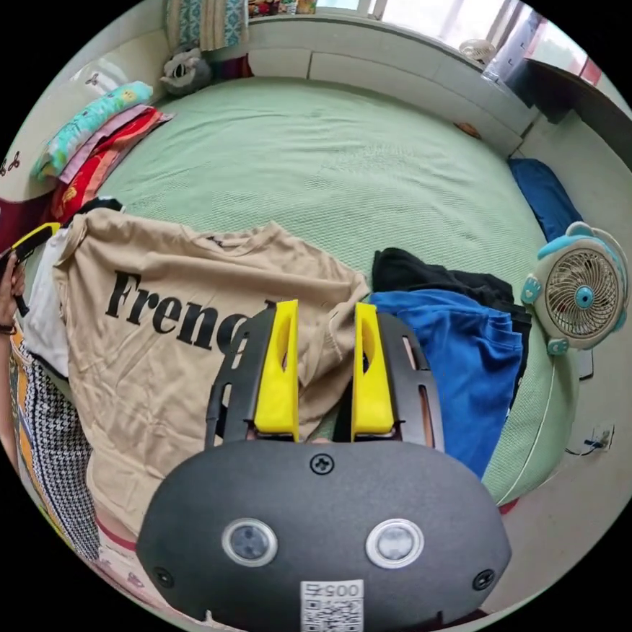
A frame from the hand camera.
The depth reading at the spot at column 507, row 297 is 25 cm.
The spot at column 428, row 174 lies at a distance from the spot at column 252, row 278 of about 52 cm.
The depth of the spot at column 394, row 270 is 22 cm.
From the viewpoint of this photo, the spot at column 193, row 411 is 24 cm away.
